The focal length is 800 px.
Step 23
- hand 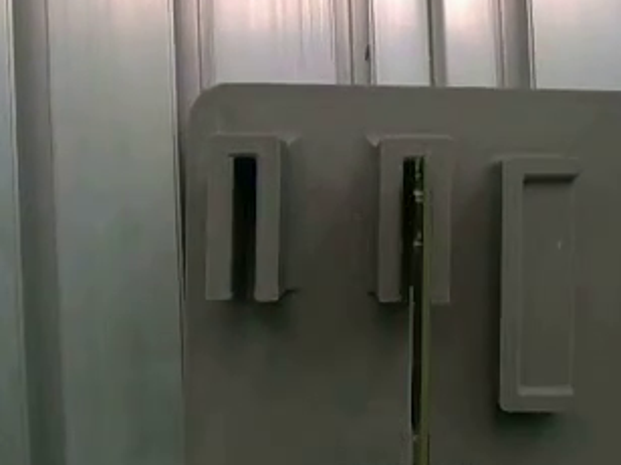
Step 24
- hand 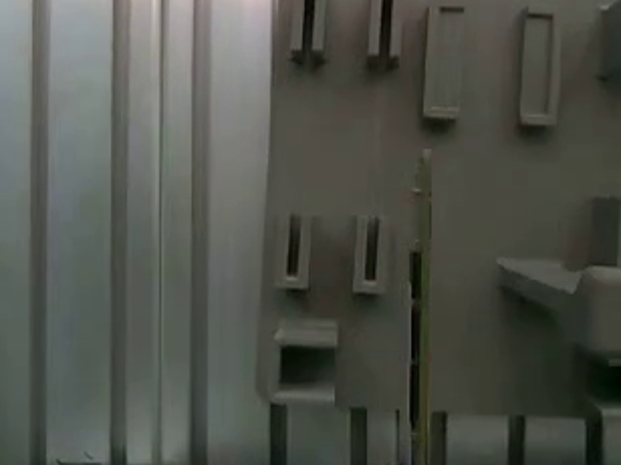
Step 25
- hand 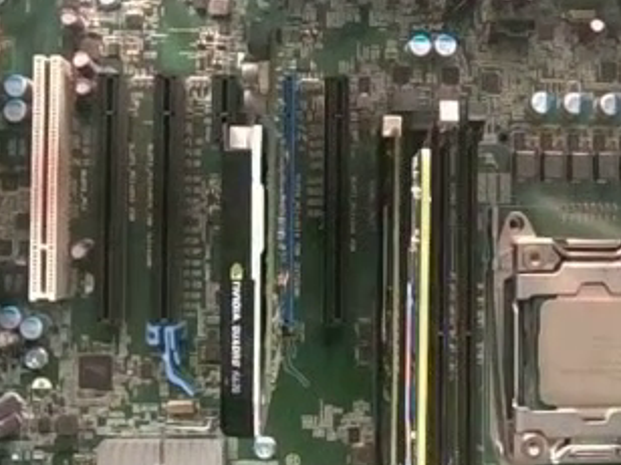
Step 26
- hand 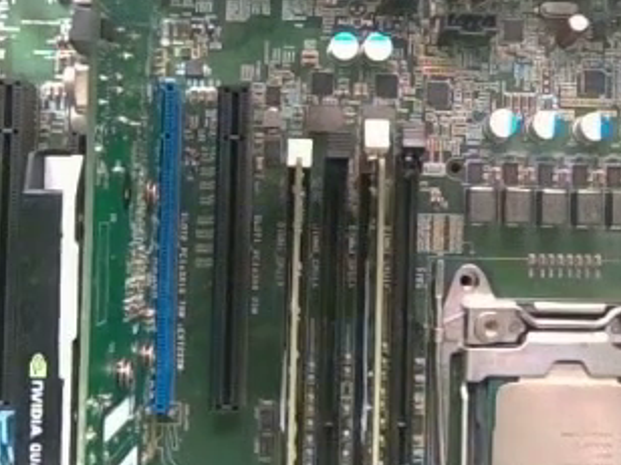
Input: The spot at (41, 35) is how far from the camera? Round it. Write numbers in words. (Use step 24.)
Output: Sixteen inches.
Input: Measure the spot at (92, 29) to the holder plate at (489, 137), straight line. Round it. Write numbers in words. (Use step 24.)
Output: Eight inches.
